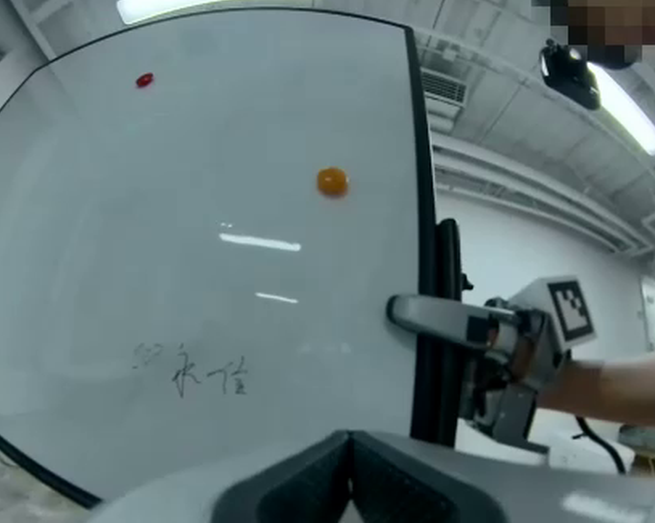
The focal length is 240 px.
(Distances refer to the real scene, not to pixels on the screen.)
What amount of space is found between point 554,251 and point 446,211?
1199 mm

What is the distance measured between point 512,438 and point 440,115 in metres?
1.836

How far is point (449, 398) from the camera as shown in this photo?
147mm

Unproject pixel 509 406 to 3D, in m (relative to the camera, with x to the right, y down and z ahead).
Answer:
(0.137, 0.102, 0.132)

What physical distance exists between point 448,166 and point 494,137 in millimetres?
509

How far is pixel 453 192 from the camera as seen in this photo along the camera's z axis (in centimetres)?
194.5

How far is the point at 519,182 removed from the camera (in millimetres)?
1684

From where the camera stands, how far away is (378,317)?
174mm

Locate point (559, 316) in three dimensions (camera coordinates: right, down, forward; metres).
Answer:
(0.172, 0.032, 0.135)

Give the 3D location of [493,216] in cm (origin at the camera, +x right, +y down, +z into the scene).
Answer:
(141.4, -44.3, 188.3)

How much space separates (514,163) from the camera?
1.530m

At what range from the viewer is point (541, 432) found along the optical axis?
114.1 centimetres

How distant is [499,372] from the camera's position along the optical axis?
0.145 m

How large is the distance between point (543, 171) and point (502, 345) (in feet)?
8.374

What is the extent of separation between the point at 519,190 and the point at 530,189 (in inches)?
4.92

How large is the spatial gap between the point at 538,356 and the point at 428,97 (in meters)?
1.673

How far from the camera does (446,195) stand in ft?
6.315

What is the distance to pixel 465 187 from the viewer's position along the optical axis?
1873 mm
